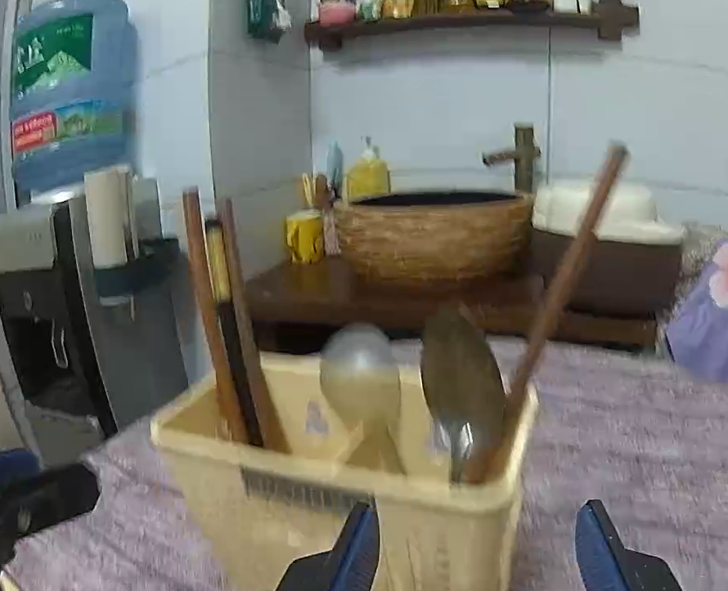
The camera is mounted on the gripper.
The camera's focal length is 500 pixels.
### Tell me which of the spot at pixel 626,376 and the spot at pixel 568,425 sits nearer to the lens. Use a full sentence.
In this photo, of the spot at pixel 626,376 and the spot at pixel 568,425, the one closer to the camera is the spot at pixel 568,425.

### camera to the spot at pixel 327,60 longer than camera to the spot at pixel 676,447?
yep

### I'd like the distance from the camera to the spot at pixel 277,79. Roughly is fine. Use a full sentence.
From the lens, the spot at pixel 277,79 is about 111 cm away.

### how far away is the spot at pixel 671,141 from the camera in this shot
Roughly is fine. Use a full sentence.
Judging by eye, the spot at pixel 671,141 is 95 cm from the camera.

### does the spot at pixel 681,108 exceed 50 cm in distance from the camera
yep

